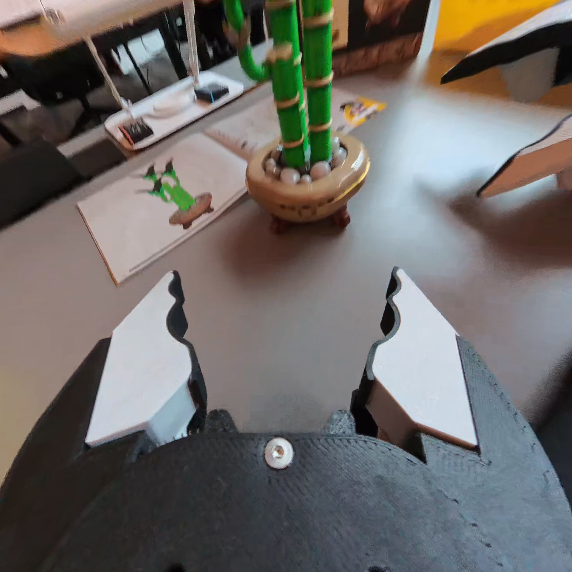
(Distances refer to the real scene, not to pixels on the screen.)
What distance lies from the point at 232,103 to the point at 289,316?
0.399 meters

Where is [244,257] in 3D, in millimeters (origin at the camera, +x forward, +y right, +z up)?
(223, -39, 27)

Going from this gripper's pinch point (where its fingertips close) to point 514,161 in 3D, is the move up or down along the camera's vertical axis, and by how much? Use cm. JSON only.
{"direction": "up", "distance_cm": 6.0}

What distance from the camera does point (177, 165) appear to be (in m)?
0.322

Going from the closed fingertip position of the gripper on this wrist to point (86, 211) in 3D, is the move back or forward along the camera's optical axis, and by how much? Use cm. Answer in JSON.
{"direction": "forward", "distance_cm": 15.1}

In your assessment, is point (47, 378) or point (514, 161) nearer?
point (514, 161)

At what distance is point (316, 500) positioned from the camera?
1.72 inches

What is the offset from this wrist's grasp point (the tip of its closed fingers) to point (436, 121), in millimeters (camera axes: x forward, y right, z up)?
(126, 176, 177)

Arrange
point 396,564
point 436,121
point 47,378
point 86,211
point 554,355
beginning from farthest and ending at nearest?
point 86,211, point 436,121, point 47,378, point 554,355, point 396,564

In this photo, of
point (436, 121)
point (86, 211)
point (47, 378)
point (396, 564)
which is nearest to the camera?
point (396, 564)

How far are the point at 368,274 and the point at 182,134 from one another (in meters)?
0.365

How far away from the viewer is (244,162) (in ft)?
0.974

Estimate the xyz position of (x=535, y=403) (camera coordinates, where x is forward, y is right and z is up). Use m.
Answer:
(0.133, 0.138, -0.065)

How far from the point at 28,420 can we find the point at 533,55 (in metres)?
0.469

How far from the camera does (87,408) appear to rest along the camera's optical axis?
6.3 centimetres

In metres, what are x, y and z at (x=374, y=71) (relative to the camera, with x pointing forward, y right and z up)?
(0.370, 0.136, 0.330)

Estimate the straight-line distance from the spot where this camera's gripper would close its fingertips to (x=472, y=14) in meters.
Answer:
0.460

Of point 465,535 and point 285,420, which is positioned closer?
point 465,535

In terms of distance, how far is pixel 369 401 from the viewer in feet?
0.235

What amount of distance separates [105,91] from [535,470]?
12.899 ft

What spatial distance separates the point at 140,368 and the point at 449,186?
0.276 metres

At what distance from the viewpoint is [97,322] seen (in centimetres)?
21.2

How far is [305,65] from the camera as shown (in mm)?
144

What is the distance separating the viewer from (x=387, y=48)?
1.175ft

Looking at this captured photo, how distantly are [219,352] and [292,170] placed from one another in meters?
0.150

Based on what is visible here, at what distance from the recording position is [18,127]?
2.636 m

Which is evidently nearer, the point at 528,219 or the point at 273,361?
the point at 273,361
